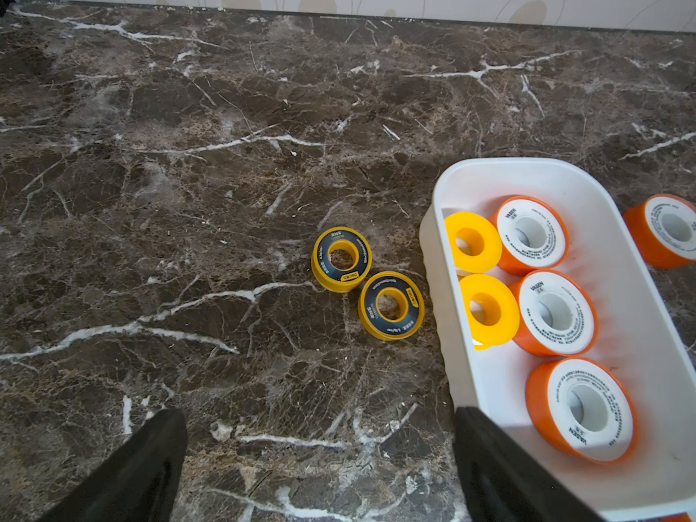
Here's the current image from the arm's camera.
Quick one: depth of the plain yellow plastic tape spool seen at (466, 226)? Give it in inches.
11.3 inches
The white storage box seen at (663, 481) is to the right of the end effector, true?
Yes
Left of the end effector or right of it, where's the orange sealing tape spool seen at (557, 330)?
Right
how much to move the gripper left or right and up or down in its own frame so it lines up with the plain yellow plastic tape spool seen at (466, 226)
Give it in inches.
5.6 inches right; 0.9 inches down
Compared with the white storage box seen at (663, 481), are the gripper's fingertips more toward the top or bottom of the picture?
Top
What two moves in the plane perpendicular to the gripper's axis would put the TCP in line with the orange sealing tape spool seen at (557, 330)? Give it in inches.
8.1 inches right; 3.4 inches down
